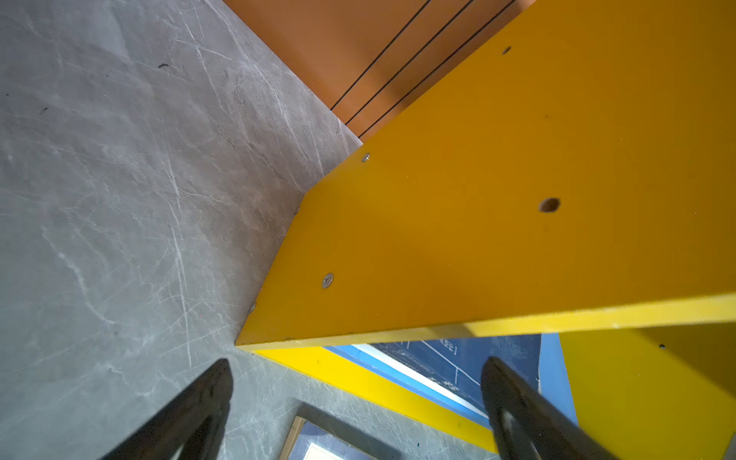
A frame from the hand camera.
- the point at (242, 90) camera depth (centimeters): 35.1
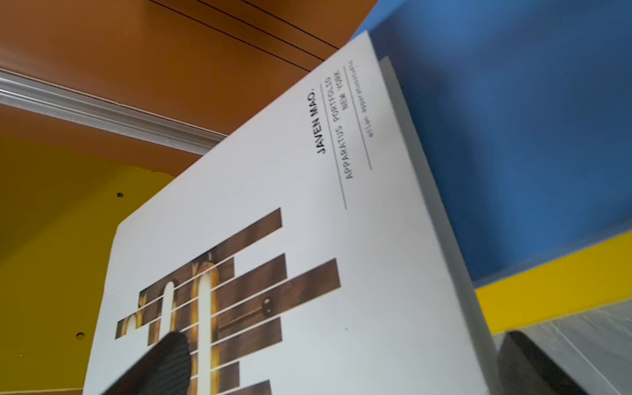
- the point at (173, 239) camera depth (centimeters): 24.1
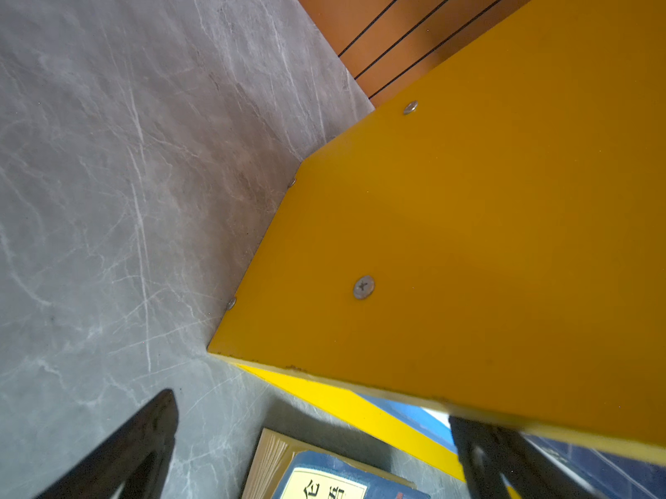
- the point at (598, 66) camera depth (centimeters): 10.2
